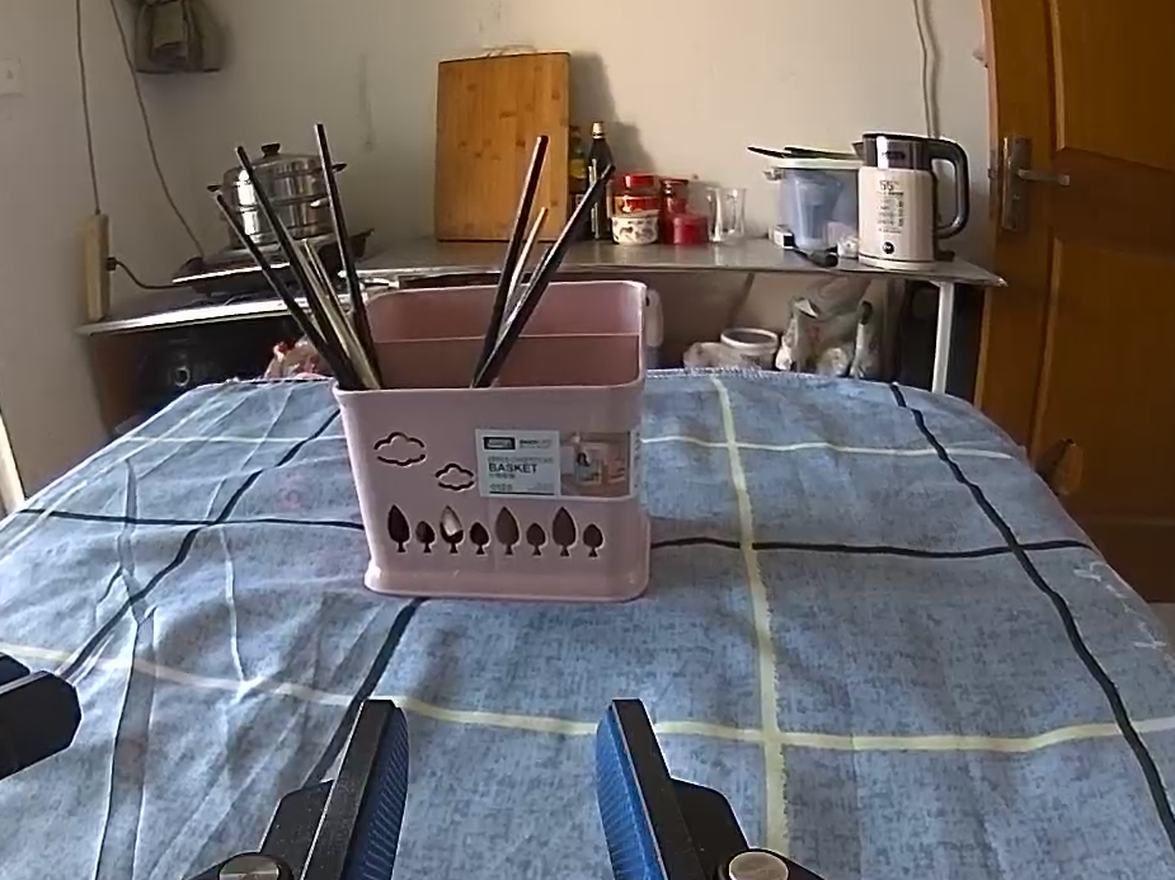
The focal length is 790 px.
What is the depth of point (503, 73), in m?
1.538
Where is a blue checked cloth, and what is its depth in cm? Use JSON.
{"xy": [870, 636], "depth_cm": 32.5}
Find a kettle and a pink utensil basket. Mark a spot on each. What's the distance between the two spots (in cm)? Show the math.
Kettle: at (906, 224), depth ~ 112.5 cm
Pink utensil basket: at (511, 486), depth ~ 37.2 cm
Difference across the image ~ 85.1 cm
Depth difference = 112.5 - 37.2 = 75.3 cm
Total distance = sqrt(difference across the image**2 + depth difference**2) = sqrt(85.1**2 + 75.3**2) = 113.6 cm
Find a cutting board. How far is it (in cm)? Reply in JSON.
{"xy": [497, 103], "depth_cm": 156.6}
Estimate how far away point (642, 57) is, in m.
1.493
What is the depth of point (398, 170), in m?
1.728
